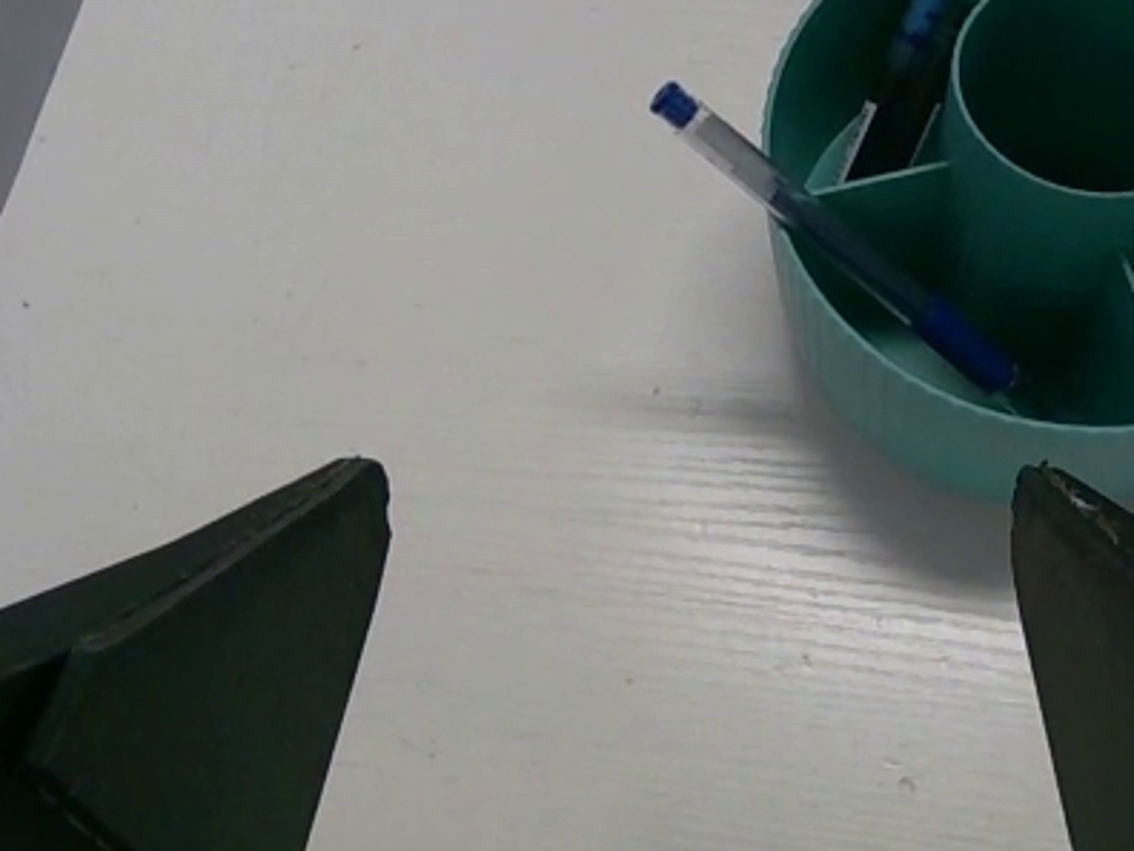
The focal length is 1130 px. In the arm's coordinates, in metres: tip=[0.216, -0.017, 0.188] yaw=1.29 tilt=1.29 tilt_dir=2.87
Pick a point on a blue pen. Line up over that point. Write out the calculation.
Blue pen: pixel (694, 121)
Spot straight below the gripper: (746, 672)
Error right in the image: about -0.006 m
Error up in the image: about 0.101 m
Image right, in the arm's axes = (cos(yaw), sin(yaw)) = (cos(1.29), sin(1.29)) = (0.277, 0.961)
Image up, in the arm's axes = (-sin(yaw), cos(yaw)) = (-0.961, 0.277)
Move = error right * image right + error up * image up = -0.006 * (0.277, 0.961) + 0.101 * (-0.961, 0.277) = (-0.099, 0.022) m
Target = tip + move = (0.216, -0.017) + (-0.099, 0.022) = (0.117, 0.005) m
Length of the move = sqrt((-0.099)^2 + 0.022^2) = 0.101 m
Lined up to begin with (within 0.02 m)? 0.101 >= 0.02, so no
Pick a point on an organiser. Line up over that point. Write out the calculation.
Organiser: pixel (1083, 204)
Spot straight below the gripper: (746, 672)
Error right in the image: about 0.075 m
Error up in the image: about 0.079 m
Image right, in the arm's axes = (cos(yaw), sin(yaw)) = (cos(1.29), sin(1.29)) = (0.277, 0.961)
Image up, in the arm's axes = (-sin(yaw), cos(yaw)) = (-0.961, 0.277)
Move = error right * image right + error up * image up = 0.075 * (0.277, 0.961) + 0.079 * (-0.961, 0.277) = (-0.055, 0.094) m
Target = tip + move = (0.216, -0.017) + (-0.055, 0.094) = (0.161, 0.077) m
Length of the move = sqrt((-0.055)^2 + 0.094^2) = 0.109 m
Lined up to begin with (within 0.02 m)? 0.109 >= 0.02, so no
